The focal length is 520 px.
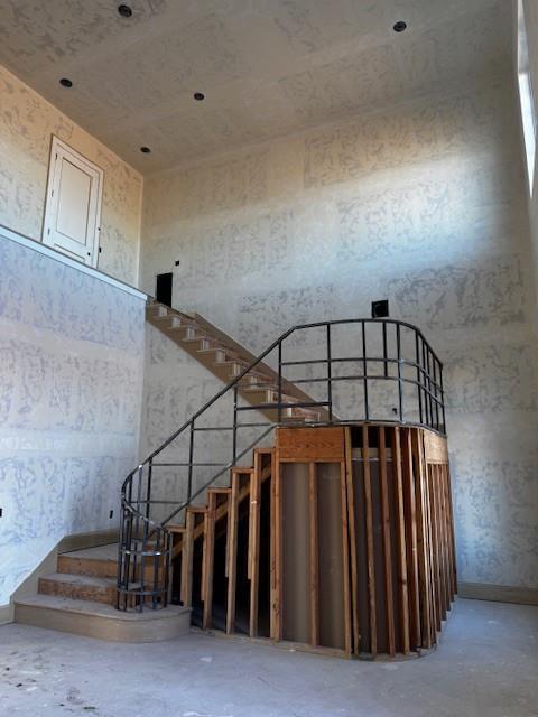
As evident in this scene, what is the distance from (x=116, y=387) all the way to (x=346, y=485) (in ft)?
13.6

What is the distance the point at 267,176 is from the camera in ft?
31.3

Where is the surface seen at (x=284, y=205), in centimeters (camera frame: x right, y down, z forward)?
(27, -274, 926)

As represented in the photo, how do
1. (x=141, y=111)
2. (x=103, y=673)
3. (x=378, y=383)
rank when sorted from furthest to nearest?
(x=141, y=111)
(x=378, y=383)
(x=103, y=673)

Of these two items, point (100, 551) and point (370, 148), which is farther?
point (370, 148)

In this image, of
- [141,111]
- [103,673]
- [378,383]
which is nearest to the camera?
[103,673]

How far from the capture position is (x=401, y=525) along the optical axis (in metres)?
4.56

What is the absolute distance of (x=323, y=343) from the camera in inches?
326

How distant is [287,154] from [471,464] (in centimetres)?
621

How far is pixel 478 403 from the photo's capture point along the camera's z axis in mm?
7145

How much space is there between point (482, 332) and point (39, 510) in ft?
20.5

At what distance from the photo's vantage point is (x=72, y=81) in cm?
836

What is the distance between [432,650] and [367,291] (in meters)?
5.14

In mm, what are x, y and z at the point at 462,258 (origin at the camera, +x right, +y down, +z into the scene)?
(2865, -1487, 7652)

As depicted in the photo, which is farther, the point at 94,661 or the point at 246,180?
the point at 246,180

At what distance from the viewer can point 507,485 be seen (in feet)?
22.5

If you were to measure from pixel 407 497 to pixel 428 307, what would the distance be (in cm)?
377

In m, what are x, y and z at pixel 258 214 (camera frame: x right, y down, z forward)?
(-0.19, -2.64, 9.45)

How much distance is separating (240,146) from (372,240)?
136 inches

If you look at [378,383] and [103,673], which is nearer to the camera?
[103,673]

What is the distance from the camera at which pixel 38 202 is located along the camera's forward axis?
8.64 meters

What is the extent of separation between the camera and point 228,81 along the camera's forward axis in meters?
8.36

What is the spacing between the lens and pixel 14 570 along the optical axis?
5684 millimetres
